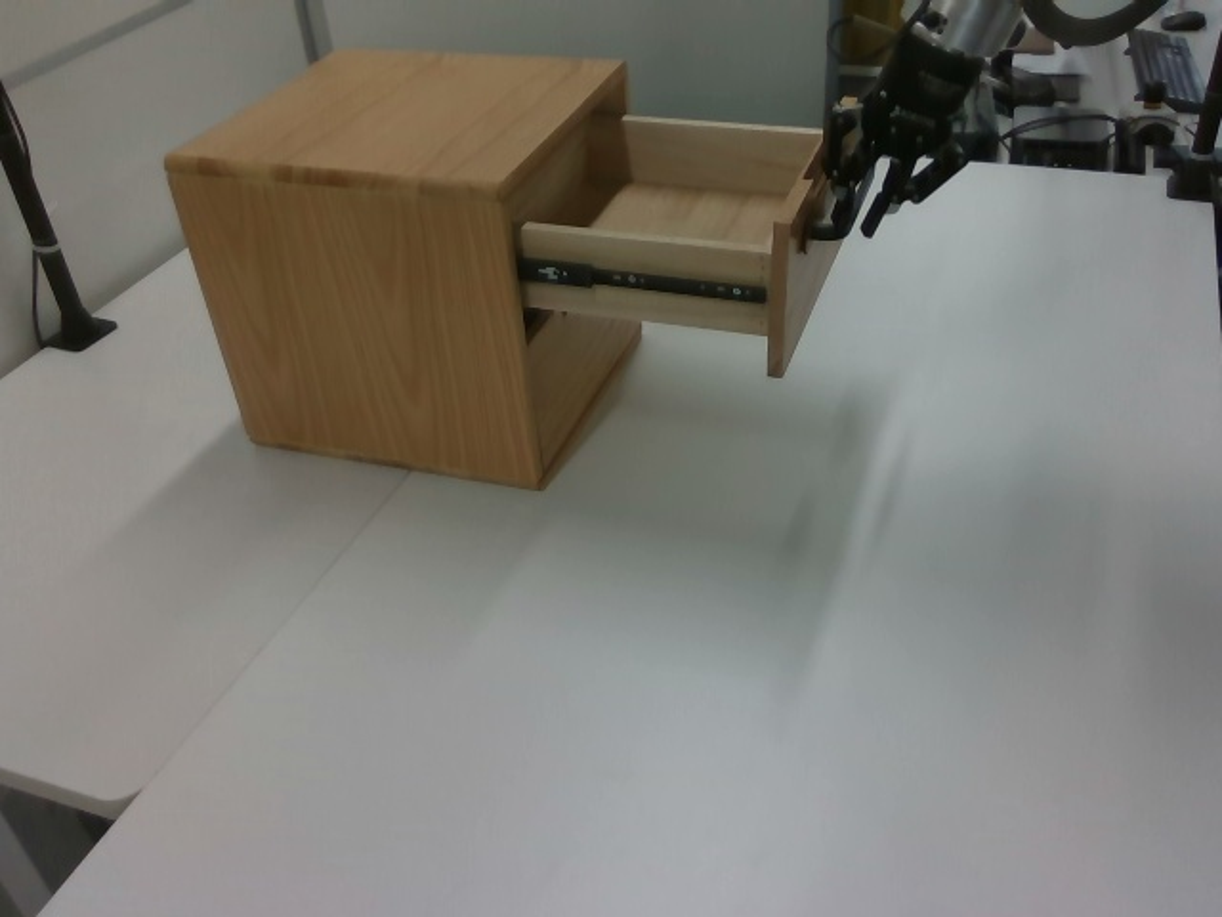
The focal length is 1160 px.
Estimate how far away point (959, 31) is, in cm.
91.9
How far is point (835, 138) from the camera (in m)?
1.003
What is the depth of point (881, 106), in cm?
98.7
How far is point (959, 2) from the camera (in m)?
0.908
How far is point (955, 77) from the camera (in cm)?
94.8
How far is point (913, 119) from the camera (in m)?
0.995
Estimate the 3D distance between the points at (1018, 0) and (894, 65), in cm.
10.4
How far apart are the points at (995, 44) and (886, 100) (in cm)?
9.6
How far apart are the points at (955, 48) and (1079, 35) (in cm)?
13.8
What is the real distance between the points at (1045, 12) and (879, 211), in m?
0.261
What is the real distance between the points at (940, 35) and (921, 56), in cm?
2.4
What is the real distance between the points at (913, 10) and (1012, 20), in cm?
7.8
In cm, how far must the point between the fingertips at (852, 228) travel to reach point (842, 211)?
2.5
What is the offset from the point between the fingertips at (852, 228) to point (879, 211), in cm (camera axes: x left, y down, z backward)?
-2.1, -1.2, 1.7
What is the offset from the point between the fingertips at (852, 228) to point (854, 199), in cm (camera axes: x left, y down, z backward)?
0.4, -2.0, 3.0
